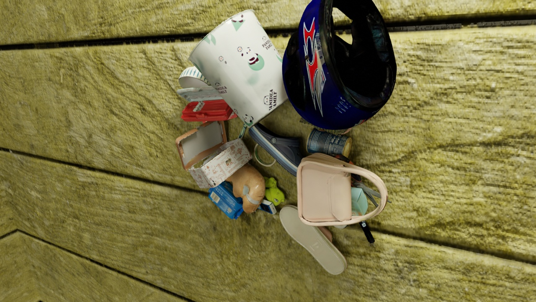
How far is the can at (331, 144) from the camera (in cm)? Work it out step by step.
Edge pixels: (307, 139), (351, 148)
Actual size across the view ≈ 12.6 cm
Size in pixels = √((351 − 307)² + (148 − 139)²) = 45 px
Focal length ≈ 380 px
Distance from the camera = focal length × actual size / size in pixels = 380 × 12.6 / 45 = 106.4 cm
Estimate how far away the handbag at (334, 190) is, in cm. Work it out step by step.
Edge pixels: (296, 189), (387, 189)
Actual size across the view ≈ 23.8 cm
Size in pixels = 387 − 296 = 91 px
Distance from the camera = focal length × actual size / size in pixels = 380 × 23.8 / 91 = 99.4 cm
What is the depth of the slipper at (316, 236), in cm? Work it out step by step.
Edge pixels: (281, 209), (343, 271)
Actual size across the view ≈ 28.2 cm
Size in pixels = √((343 − 281)² + (271 − 209)²) = 88 px
Distance from the camera = focal length × actual size / size in pixels = 380 × 28.2 / 88 = 121.8 cm
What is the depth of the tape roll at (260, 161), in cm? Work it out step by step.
Edge pixels: (254, 147), (274, 164)
Actual size across the view ≈ 8.6 cm
Size in pixels = √((274 − 254)² + (164 − 147)²) = 26 px
Distance from the camera = focal length × actual size / size in pixels = 380 × 8.6 / 26 = 125.7 cm
